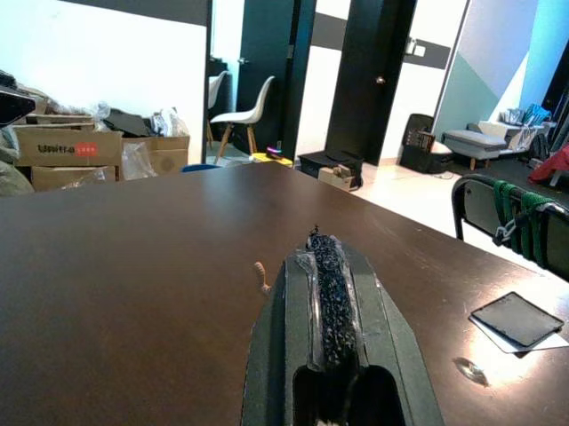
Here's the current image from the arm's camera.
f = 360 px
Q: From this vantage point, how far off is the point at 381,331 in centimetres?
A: 7.2
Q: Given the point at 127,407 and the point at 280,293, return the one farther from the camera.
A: point at 127,407
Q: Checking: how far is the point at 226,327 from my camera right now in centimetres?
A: 32.1
